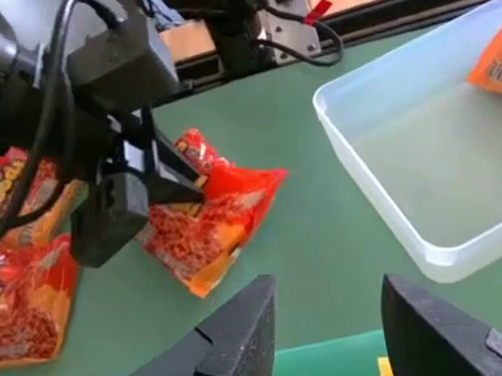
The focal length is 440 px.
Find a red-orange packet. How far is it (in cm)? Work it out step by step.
Position in the image: (194, 234)
Edges: (171, 271), (229, 162)
Apparent span = √((229 - 171)² + (271 - 162)²) = 123 px
Actual span ≈ 10.1 cm
Distance = focal length · actual span / apparent span = 440 · 10.1 / 123 = 36.1 cm
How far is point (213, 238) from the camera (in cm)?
34.3
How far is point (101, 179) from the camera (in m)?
0.266
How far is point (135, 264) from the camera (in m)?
0.401
